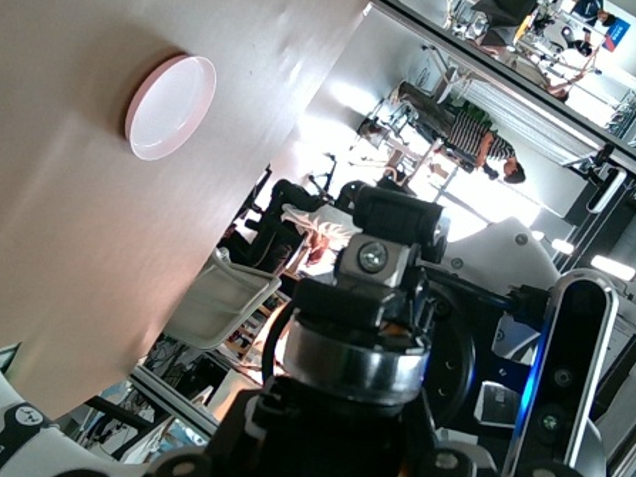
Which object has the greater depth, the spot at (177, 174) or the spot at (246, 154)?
spot at (246, 154)
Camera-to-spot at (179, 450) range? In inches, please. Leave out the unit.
5.1
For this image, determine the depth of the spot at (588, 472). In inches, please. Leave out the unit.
9.1
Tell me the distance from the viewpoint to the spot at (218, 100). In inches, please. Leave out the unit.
40.3
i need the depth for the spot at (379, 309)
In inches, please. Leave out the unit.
5.6
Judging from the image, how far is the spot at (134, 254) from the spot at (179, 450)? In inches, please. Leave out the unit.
41.2
